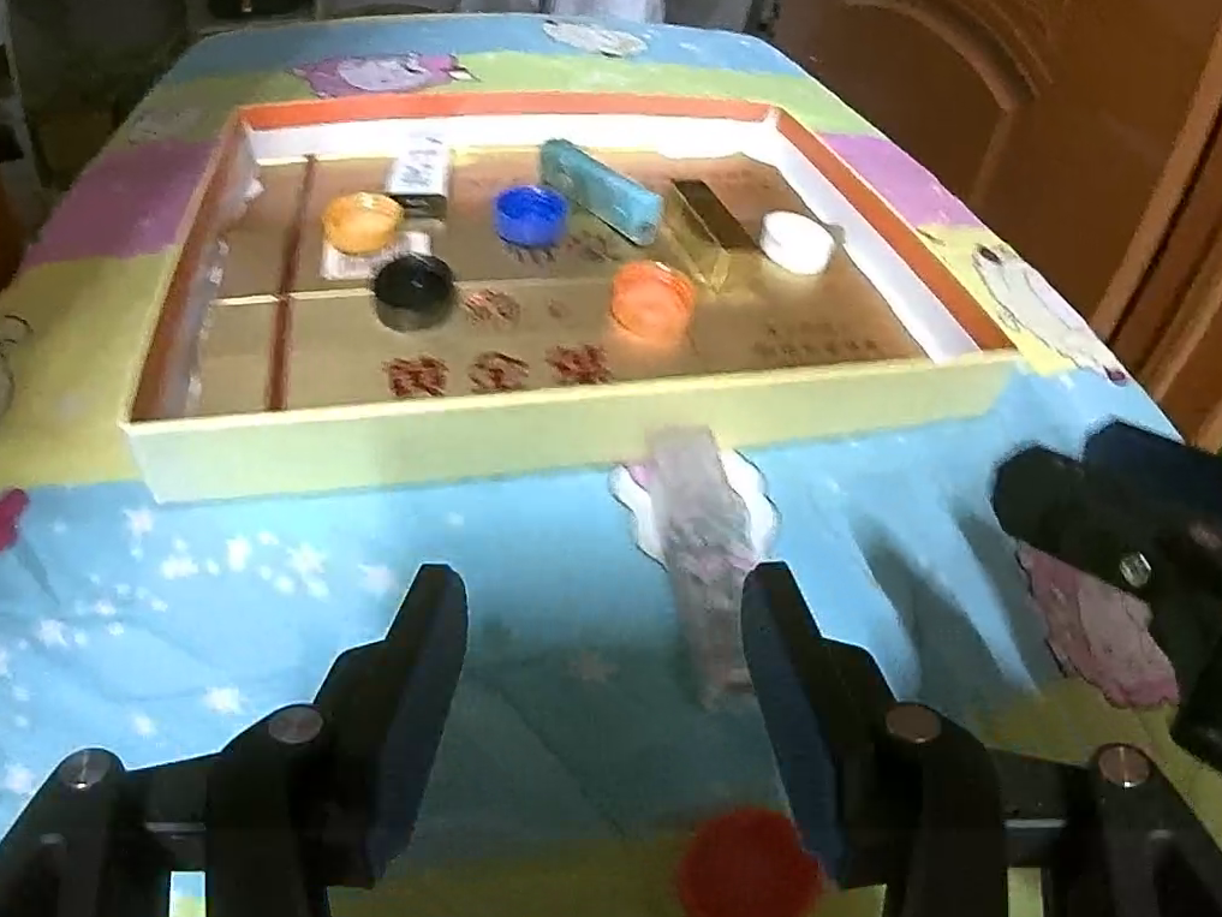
The orange cap @ (x=650, y=296) is roughly 0.031 meters across.
The camera sees the blue cap @ (x=530, y=215) at a depth of 0.293 meters.
Edge to edge, the black cap @ (x=415, y=291) spans 0.032 meters.
A string stretched from the teal tube @ (x=602, y=189) to the red cap @ (x=749, y=874) would measure 0.262 meters.
From the camera's viewpoint, the closer of the shallow cardboard tray and the colourful cartoon cloth is the colourful cartoon cloth.
In this image, the depth of the black cap @ (x=415, y=291) is roughly 0.249 meters.
